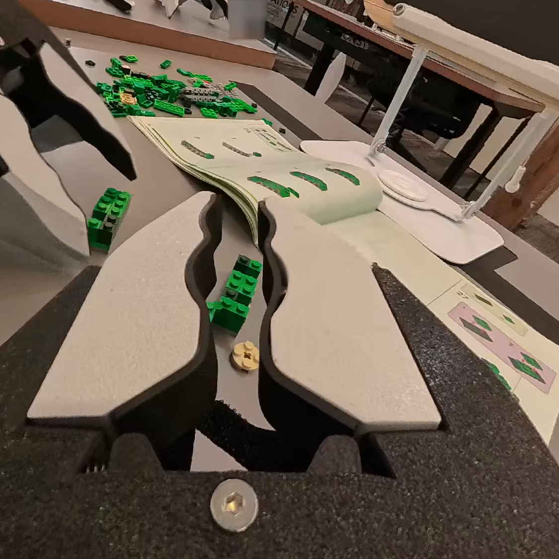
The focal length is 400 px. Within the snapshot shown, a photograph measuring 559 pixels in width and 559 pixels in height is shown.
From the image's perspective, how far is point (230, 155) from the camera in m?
0.37

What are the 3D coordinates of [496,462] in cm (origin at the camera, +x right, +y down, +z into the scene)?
(3.0, 2.5, 6.6)

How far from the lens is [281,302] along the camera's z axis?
8.7 cm

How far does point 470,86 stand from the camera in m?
1.48

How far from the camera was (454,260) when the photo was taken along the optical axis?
0.39 metres

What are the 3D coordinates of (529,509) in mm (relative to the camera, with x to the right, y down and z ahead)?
(32, 29, 61)

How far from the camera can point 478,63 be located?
1.211 feet

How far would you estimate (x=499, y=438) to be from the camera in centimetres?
6.9

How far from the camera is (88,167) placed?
268 millimetres

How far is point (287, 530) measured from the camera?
5.2 centimetres

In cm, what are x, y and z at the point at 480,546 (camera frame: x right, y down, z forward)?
(2.2, 3.0, 5.4)

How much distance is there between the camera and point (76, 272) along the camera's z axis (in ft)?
0.66
